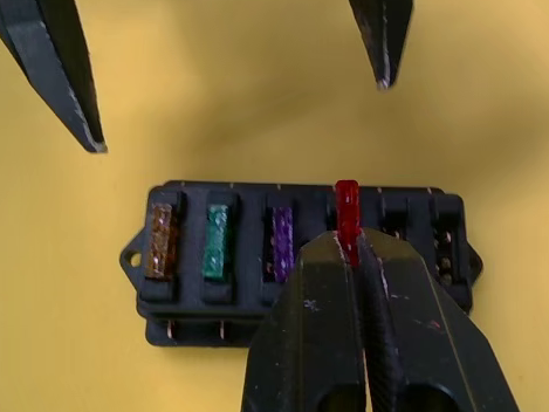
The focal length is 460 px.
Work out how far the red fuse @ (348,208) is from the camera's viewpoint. 10.6 centimetres.
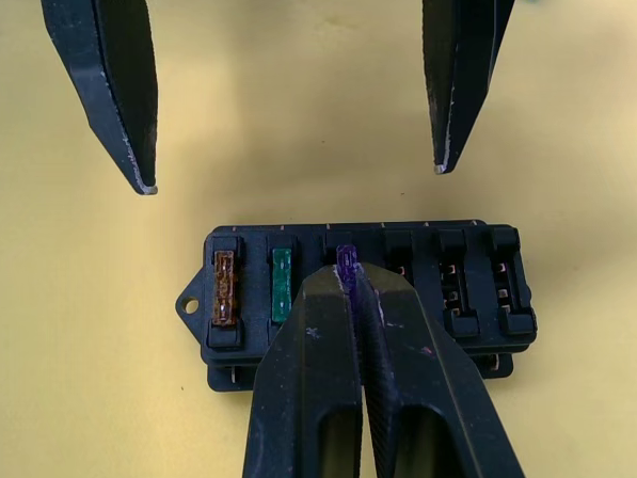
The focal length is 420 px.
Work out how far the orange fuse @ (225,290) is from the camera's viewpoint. 11.2 centimetres.
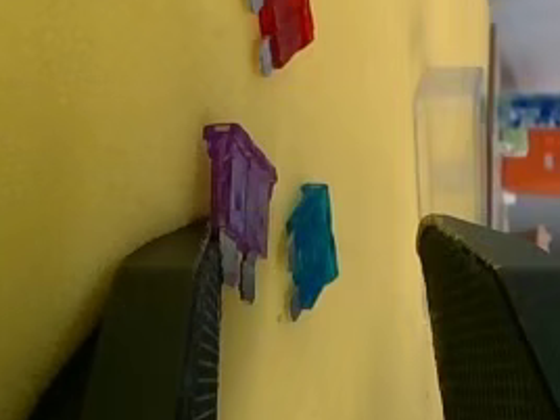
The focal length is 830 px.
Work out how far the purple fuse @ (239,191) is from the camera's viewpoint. 10.5 centimetres.
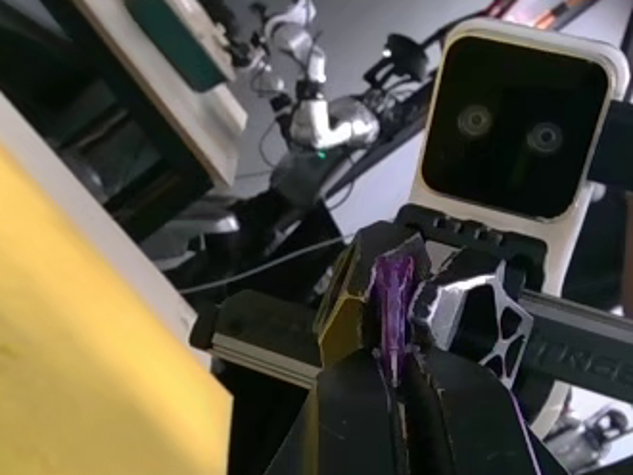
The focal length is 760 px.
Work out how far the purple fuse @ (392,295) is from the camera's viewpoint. 9.9 centimetres.
